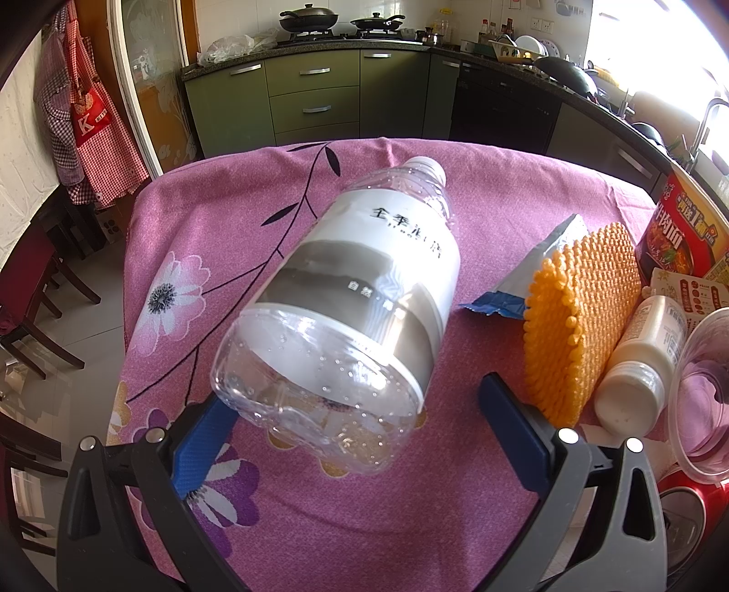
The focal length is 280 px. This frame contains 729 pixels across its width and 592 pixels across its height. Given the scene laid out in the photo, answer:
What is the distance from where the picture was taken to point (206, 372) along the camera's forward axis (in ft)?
0.38

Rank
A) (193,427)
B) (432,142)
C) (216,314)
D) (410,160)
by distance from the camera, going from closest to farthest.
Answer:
(193,427), (216,314), (410,160), (432,142)

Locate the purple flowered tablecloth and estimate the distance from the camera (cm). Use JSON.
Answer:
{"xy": [219, 219], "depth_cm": 17.9}

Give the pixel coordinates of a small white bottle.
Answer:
(638, 360)

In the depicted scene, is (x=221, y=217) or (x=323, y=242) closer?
(x=323, y=242)

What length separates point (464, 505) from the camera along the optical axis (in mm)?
84

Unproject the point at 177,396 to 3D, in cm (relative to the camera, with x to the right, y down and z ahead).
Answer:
(-8.9, 4.7, 10.8)

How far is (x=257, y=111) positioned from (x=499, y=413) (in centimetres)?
152.8

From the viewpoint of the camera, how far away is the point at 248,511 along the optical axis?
0.267 feet

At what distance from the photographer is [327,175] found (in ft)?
0.62

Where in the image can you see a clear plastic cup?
(706, 392)

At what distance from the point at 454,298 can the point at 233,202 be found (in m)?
0.17

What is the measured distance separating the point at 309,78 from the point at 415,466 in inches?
59.74

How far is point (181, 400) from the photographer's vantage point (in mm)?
107

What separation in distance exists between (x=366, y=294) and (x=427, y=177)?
91mm

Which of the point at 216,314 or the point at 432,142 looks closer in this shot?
the point at 216,314

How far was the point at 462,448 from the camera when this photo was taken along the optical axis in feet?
0.32

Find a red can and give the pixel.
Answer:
[693,510]

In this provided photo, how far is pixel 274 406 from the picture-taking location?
0.07 m

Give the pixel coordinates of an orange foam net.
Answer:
(579, 314)

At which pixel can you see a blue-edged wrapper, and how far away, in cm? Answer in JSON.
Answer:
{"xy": [518, 282], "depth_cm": 12.0}

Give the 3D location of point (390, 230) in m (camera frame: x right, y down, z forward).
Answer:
(0.009, -0.023, 0.090)

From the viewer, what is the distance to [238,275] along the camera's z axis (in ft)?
0.49
